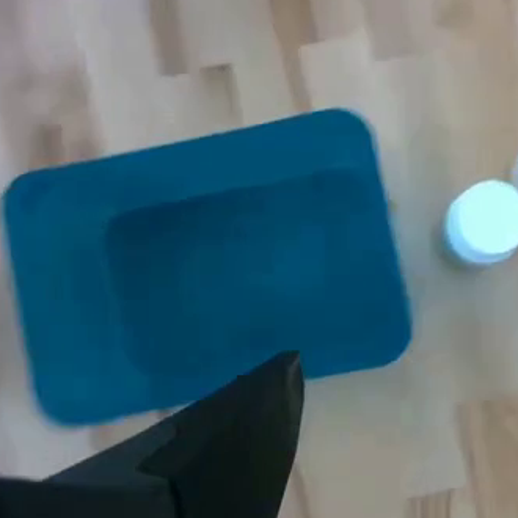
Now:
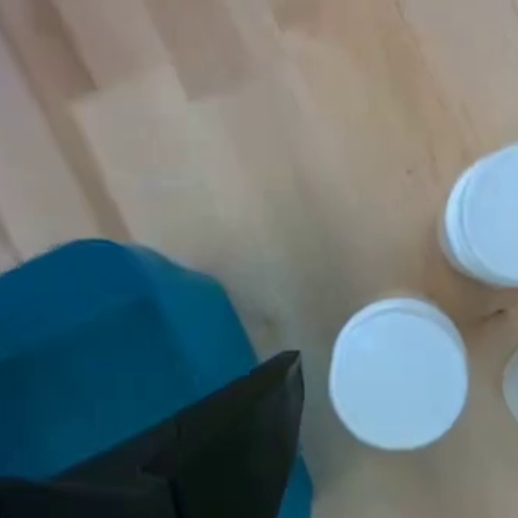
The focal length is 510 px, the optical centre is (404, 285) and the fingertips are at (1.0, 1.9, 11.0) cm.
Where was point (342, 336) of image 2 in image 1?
[458, 199]
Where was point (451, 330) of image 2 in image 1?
out of view
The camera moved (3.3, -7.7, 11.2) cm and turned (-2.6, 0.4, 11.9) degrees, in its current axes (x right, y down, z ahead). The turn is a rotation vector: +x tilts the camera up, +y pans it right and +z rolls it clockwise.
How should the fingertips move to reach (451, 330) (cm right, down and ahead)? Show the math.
Same point in image 1: out of view, so can't triangulate
Estimated depth ≈ 13.8 cm
Right of the camera = (x − centre x) × depth ÷ focal length = (451 − 404) × 13.8 ÷ 510 = 1.3 cm
Down from the camera = (y − centre y) × depth ÷ focal length = (330 − 285) × 13.8 ÷ 510 = 1.2 cm
Offset = (right, down, depth) − fingertips = (1.3, 1.2, 13.8) − (1.0, 1.9, 11.0) = (0.3, -0.7, 2.8) cm
Would the fingertips close on that exact spot? no
